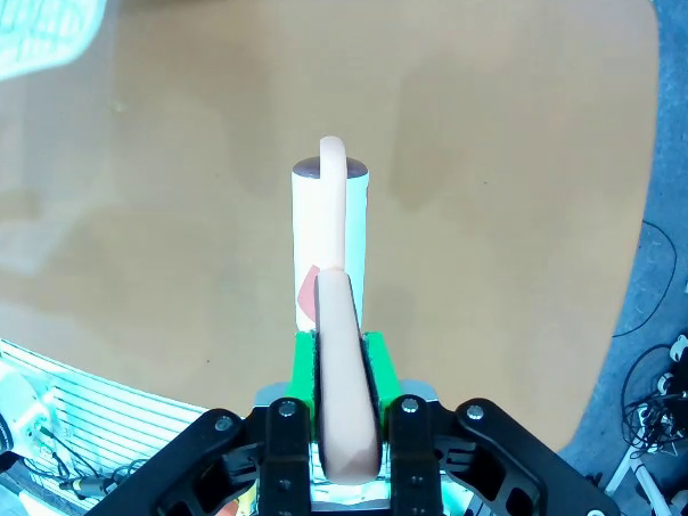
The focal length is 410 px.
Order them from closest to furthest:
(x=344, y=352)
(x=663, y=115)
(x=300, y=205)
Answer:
(x=344, y=352) < (x=300, y=205) < (x=663, y=115)

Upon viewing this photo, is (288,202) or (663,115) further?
(663,115)

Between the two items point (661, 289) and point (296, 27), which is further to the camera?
point (661, 289)

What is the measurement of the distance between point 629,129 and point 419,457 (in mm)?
443

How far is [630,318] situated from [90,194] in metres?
1.653

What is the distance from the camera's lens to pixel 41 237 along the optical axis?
19.06 inches

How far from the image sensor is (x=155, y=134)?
43.0 cm

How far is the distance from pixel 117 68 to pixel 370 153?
0.329 meters

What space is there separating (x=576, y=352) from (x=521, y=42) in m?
0.357

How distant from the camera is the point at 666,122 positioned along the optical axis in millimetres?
1087

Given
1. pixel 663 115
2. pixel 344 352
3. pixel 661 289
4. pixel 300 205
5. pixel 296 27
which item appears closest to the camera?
pixel 344 352

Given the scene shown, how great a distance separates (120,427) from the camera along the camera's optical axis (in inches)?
26.02

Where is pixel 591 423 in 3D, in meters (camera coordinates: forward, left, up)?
(1.397, -1.024, -0.680)

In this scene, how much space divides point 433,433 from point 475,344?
0.355 meters

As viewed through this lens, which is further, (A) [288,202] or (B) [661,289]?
(B) [661,289]

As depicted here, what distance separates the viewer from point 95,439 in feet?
2.230

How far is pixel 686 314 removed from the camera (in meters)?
1.240

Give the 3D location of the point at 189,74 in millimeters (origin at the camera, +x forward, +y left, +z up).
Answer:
(410, 173, 205)

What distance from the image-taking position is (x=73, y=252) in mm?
481

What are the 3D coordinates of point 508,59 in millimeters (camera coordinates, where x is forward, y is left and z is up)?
(368, -168, 204)

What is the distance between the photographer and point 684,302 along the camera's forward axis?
4.041 ft

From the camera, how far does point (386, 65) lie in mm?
386

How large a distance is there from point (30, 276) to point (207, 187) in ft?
1.155
